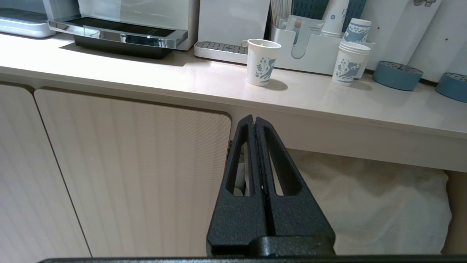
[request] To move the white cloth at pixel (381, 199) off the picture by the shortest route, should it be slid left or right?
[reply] Right
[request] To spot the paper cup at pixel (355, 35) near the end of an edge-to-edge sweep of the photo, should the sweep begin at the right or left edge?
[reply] Left
